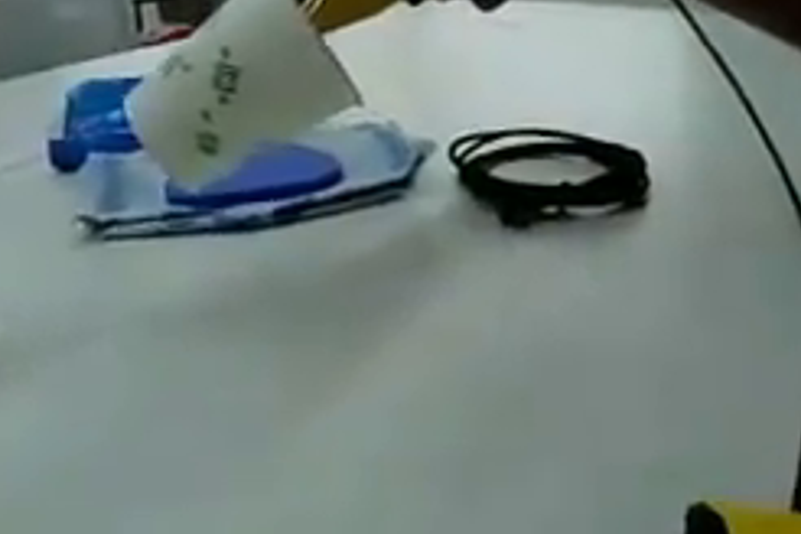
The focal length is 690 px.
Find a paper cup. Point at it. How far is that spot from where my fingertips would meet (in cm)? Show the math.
Where the fingertips would meet: pixel (297, 459), depth ≈ 12.4 cm
Paper cup: pixel (249, 83), depth ≈ 26.1 cm
Forward = object depth - fingertip depth = 26.1 - 12.4 = 13.7 cm
Right of the fingertips ≈ -2.1 cm
Down from the fingertips ≈ -9.3 cm
Straight-line distance = √(forward² + right² + down²) = √(13.7² + (-2.1)² + (-9.3)²) = 16.7 cm
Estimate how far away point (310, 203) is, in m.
0.39
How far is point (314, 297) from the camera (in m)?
0.30
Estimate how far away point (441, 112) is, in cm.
61.8
